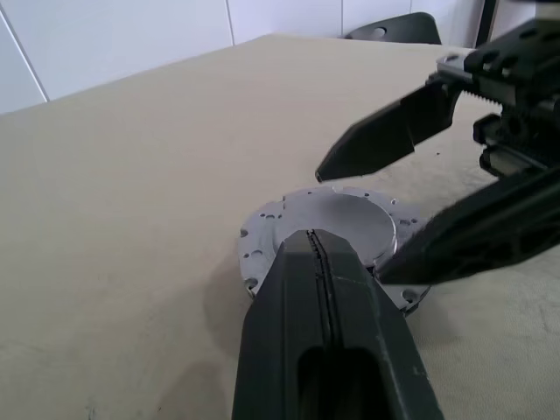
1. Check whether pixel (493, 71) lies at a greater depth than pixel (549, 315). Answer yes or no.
No
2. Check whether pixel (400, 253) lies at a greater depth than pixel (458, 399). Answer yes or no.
No
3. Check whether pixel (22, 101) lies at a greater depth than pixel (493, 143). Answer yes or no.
Yes
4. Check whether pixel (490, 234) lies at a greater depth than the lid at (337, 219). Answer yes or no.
No
